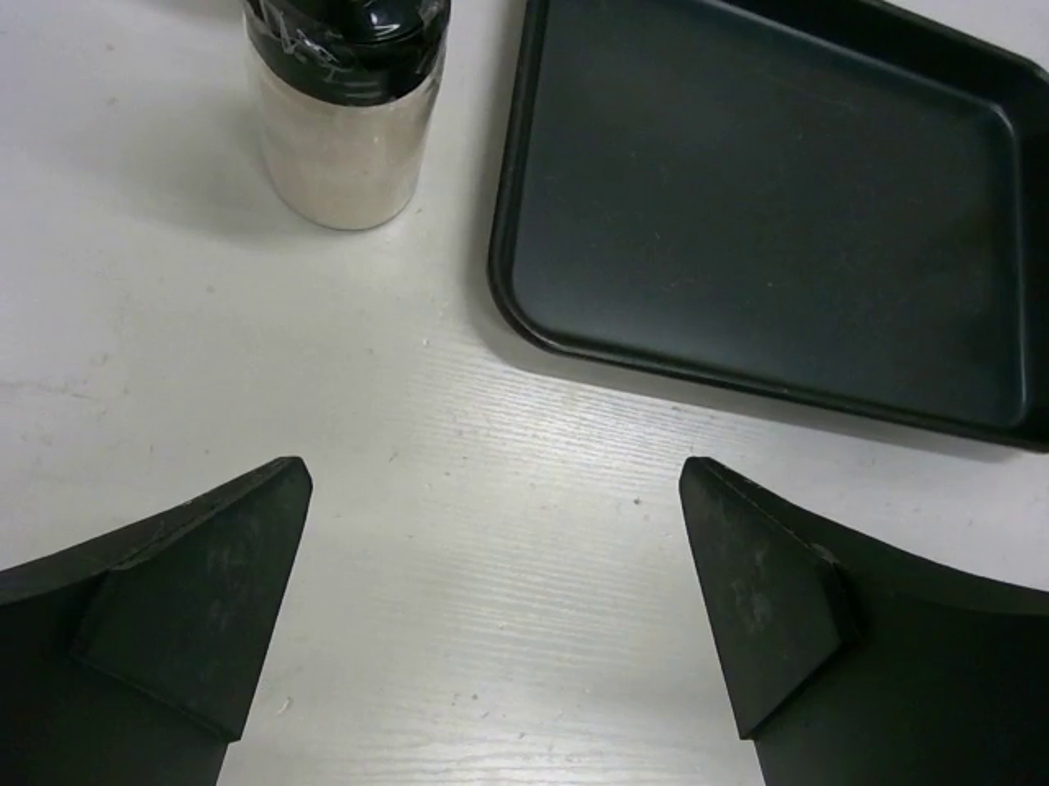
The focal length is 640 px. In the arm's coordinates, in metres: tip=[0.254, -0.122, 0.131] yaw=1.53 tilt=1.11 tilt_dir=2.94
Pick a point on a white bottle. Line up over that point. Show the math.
White bottle: at (348, 115)
Going straight down, the gripper lands at: (412, 500)
Error right in the picture ~ -0.037 m
Error up in the picture ~ 0.113 m
Picture right, in the arm's axes = (cos(yaw), sin(yaw)) = (cos(1.53), sin(1.53)) = (0.041, 0.999)
Picture up, in the arm's axes = (-sin(yaw), cos(yaw)) = (-0.999, 0.041)
Move = error right * picture right + error up * picture up = -0.037 * (0.041, 0.999) + 0.113 * (-0.999, 0.041) = (-0.114, -0.032) m
Goal = tip + move = (0.254, -0.122) + (-0.114, -0.032) = (0.140, -0.154) m
Length of the move = sqrt((-0.114)**2 + (-0.032)**2) = 0.118 m
Lined up to begin with (within 0.02 m)? 0.118 >= 0.02, so no
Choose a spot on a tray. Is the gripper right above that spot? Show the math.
Tray: at (771, 197)
Going straight down, the gripper lands at: (412, 500)
Error right in the picture ~ 0.185 m
Error up in the picture ~ 0.162 m
Picture right, in the arm's axes = (cos(yaw), sin(yaw)) = (cos(1.53), sin(1.53)) = (0.041, 0.999)
Picture up, in the arm's axes = (-sin(yaw), cos(yaw)) = (-0.999, 0.041)
Move = error right * picture right + error up * picture up = 0.185 * (0.041, 0.999) + 0.162 * (-0.999, 0.041) = (-0.154, 0.191) m
Goal = tip + move = (0.254, -0.122) + (-0.154, 0.191) = (0.100, 0.069) m
Length of the move = sqrt((-0.154)**2 + 0.191**2) = 0.245 m
Lined up (within 0.02 m)? 0.245 >= 0.02, so no
